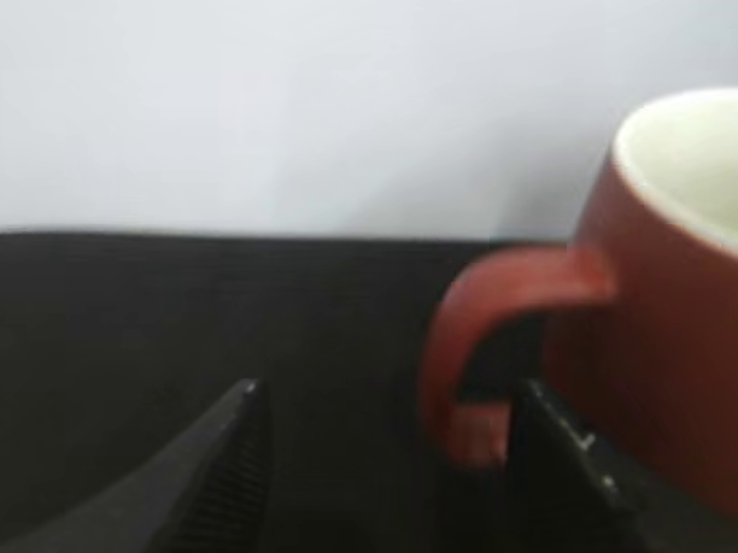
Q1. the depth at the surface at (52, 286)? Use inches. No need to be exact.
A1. Depth: 9 in.

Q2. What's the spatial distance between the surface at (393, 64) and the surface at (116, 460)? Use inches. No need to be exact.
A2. About 6 in.

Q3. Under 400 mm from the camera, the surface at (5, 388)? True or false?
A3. True.

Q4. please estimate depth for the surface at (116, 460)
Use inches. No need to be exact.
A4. I'd estimate 7 in.

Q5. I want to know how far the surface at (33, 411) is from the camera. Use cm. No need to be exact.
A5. Approximately 18 cm.

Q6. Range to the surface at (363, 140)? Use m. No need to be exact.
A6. The surface at (363, 140) sits about 0.23 m away.

